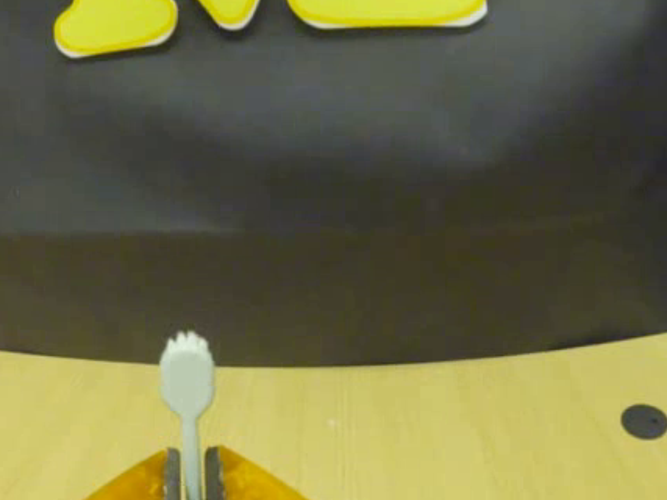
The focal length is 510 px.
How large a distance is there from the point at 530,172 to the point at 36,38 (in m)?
0.42

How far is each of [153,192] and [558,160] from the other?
330 millimetres

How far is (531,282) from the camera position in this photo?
0.43 meters

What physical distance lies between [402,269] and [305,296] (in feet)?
0.28

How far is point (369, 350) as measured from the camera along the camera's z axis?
469 millimetres

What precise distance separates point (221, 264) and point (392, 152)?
17.6 centimetres

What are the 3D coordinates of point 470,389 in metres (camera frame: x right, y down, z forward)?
(0.120, 0.126, 0.406)

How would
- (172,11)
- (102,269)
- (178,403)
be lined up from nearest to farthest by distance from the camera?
(178,403) → (172,11) → (102,269)

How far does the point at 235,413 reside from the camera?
38.2cm

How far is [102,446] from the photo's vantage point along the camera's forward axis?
332 millimetres

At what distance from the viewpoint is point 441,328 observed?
45.6cm

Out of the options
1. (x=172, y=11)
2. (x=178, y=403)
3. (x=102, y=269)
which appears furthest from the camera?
(x=102, y=269)

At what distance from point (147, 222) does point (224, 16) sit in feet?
0.66

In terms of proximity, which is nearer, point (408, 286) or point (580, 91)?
point (580, 91)

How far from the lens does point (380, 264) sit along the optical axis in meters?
0.43

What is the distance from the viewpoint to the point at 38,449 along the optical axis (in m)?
0.32

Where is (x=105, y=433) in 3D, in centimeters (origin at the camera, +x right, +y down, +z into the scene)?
(-17.0, 16.3, 34.8)

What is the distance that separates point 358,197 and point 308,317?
13.2 centimetres

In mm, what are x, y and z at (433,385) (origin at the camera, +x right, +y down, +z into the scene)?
(89, 124, 414)

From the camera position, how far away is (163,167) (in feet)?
1.27

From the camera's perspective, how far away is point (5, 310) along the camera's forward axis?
0.46 m
